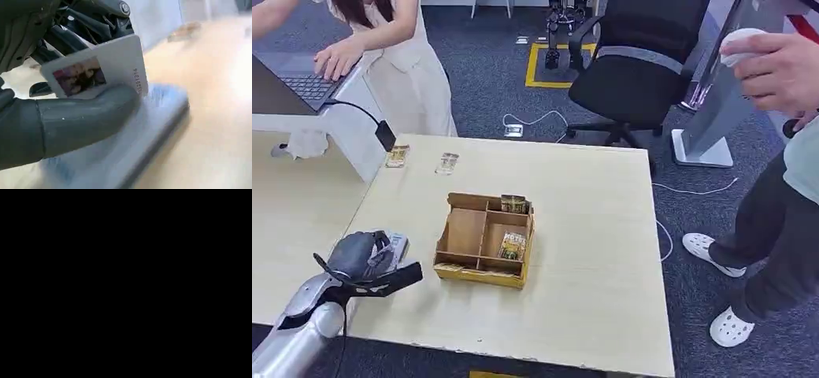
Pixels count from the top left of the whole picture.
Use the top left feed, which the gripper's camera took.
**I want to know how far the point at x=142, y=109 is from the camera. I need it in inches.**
about 5.2 in

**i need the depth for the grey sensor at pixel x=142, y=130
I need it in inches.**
about 4.6 in

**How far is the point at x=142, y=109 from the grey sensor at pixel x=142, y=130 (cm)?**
about 1.9 cm

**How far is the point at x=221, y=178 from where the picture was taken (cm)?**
about 9.4 cm

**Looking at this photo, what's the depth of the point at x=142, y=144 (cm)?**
about 10.9 cm

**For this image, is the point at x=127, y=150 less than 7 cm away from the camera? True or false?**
false

